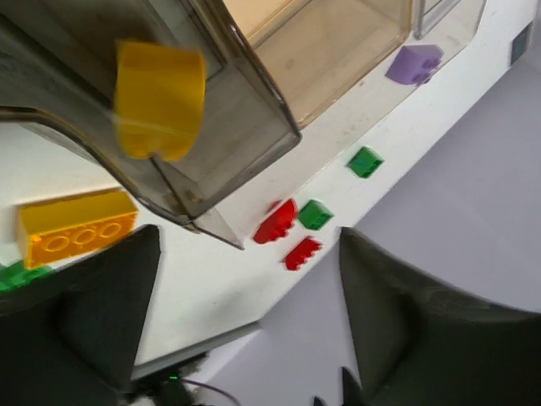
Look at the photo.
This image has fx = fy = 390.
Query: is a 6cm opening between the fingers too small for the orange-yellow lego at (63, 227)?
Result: Nope.
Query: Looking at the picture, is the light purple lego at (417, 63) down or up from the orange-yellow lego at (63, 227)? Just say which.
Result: Up.
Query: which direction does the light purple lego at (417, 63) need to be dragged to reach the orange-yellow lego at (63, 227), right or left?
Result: Left.
